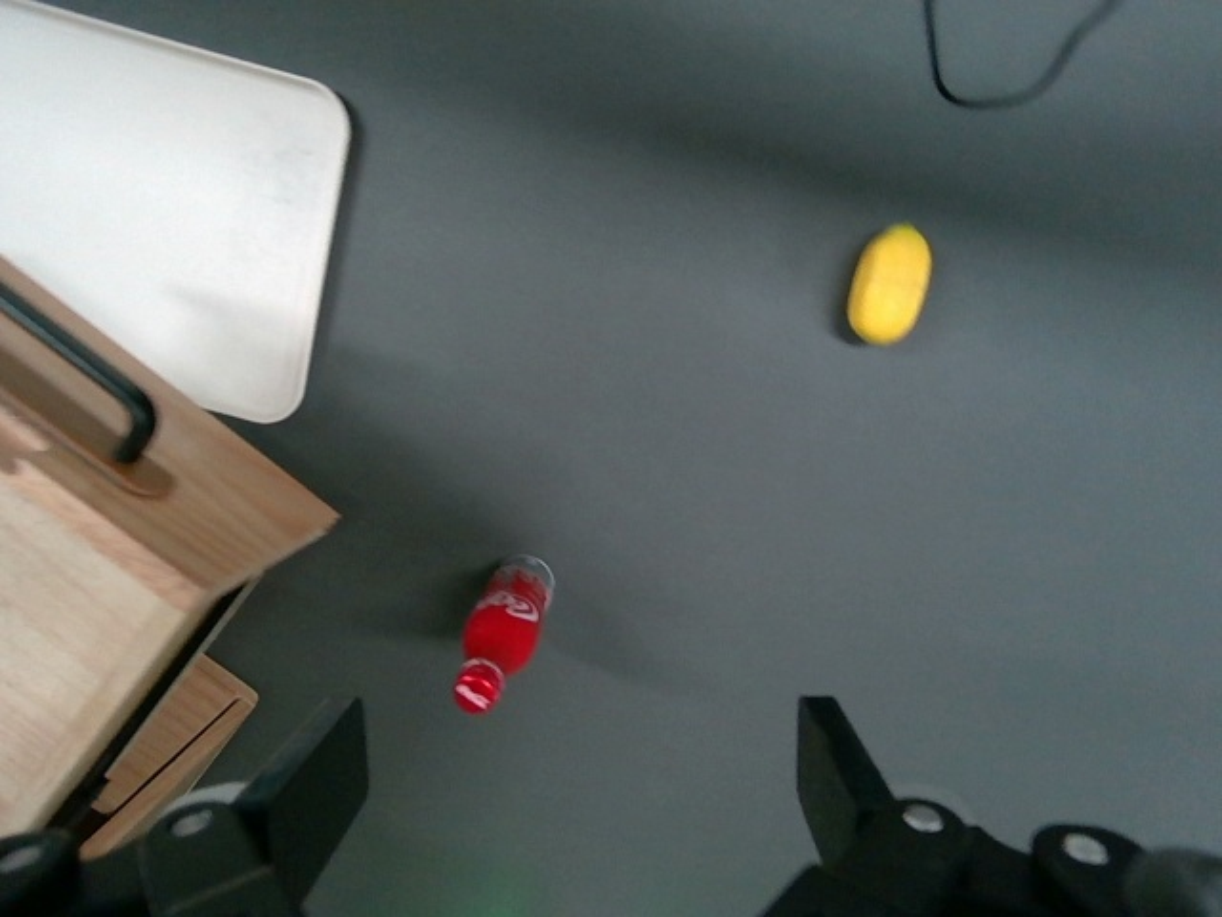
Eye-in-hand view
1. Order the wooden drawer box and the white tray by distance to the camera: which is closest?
the wooden drawer box
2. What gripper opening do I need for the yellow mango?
5.4 cm
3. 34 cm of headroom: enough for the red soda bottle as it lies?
yes
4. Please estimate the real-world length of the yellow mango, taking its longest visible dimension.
9.0 cm
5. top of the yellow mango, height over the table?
4.9 cm
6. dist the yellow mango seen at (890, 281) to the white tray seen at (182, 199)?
54.9 cm
